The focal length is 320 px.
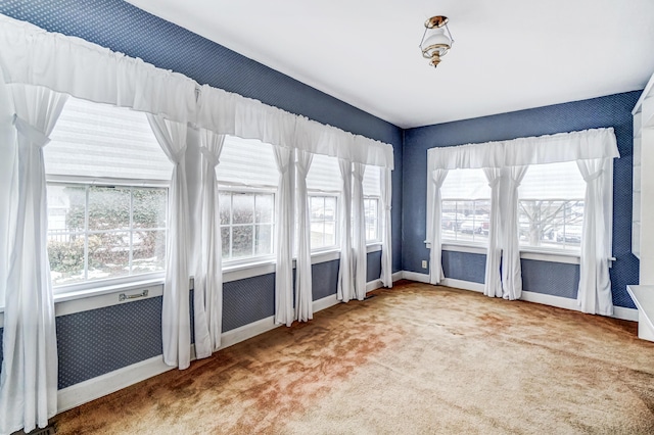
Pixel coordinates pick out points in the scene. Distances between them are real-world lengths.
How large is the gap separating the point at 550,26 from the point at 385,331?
3001 mm

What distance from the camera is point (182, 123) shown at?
243 cm

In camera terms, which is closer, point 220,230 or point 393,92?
point 220,230

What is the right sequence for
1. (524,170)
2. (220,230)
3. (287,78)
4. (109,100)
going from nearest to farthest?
1. (109,100)
2. (220,230)
3. (287,78)
4. (524,170)

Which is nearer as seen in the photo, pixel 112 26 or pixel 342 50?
pixel 112 26

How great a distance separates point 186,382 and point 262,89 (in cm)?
264

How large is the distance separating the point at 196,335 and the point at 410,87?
342 centimetres

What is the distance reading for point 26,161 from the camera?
1.77m

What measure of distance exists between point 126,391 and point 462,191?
4.77 meters

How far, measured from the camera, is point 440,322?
356cm

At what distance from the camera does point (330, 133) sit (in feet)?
12.7

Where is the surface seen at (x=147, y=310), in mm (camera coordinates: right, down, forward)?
(-1342, 700, 2369)

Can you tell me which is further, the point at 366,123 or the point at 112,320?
the point at 366,123

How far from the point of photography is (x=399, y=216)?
5.55 meters

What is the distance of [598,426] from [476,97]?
350cm

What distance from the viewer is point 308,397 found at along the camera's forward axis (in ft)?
7.02

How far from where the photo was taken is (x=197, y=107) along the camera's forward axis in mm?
2566

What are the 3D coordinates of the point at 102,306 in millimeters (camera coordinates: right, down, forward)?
(-1512, 603, 2135)

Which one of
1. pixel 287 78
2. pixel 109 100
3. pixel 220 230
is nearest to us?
pixel 109 100

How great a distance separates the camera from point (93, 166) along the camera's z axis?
2086 millimetres

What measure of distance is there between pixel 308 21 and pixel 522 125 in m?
3.50

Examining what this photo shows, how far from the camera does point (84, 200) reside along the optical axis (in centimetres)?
211

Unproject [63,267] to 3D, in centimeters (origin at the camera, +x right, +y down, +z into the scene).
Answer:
(-170, 32, 205)
